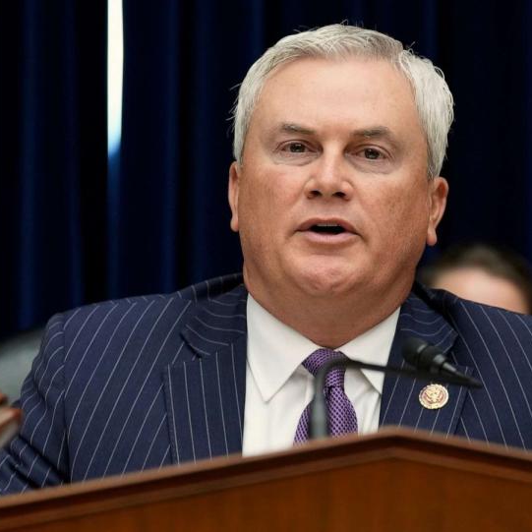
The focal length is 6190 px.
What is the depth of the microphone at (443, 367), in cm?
482.6
